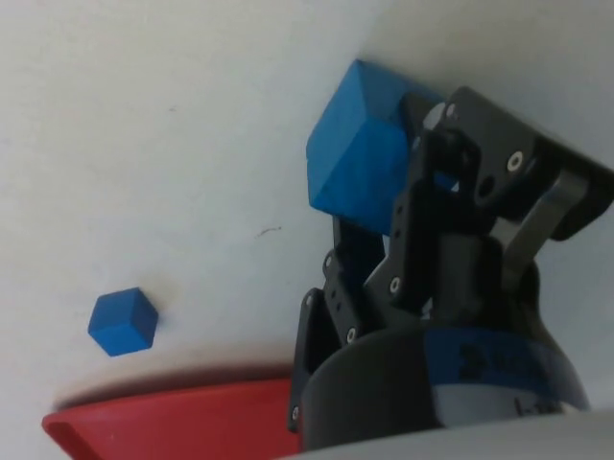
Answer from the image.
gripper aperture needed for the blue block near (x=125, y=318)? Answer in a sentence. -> Width-wise, the blue block near (x=125, y=318) comes in at 4.4 cm.
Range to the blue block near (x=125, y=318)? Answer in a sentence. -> The depth at the blue block near (x=125, y=318) is 34.9 cm.
